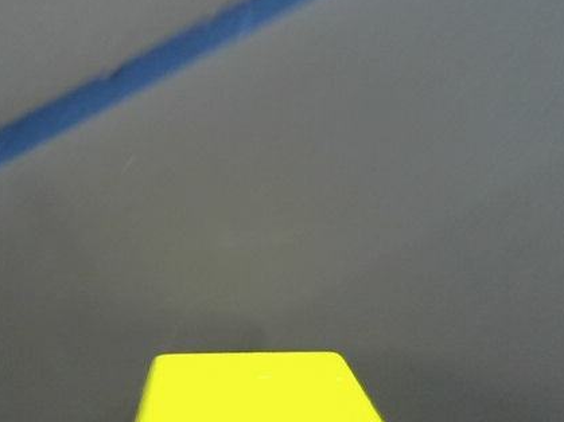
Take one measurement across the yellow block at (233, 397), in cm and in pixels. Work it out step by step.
True span ≈ 5.0 cm
Endpoints: (142, 397), (366, 397)
Span in pixels = 366 - 142 = 224 px
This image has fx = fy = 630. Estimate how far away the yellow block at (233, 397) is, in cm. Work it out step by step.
Distance from the camera = focal length * true span / span in pixels = 630 * 5.0 / 224 = 14.1 cm
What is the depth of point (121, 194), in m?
0.182
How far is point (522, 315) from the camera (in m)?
0.183
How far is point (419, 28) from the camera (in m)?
0.186
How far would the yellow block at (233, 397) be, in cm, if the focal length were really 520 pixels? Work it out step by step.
Distance from the camera = focal length * true span / span in pixels = 520 * 5.0 / 224 = 11.6 cm
